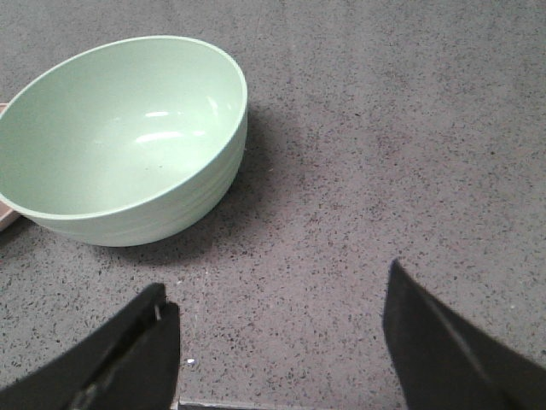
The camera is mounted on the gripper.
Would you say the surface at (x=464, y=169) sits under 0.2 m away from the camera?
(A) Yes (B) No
B
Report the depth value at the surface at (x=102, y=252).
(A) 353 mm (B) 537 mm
A
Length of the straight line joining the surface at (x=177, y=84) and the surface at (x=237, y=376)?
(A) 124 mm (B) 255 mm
B
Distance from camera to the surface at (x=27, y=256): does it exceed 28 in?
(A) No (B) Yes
A
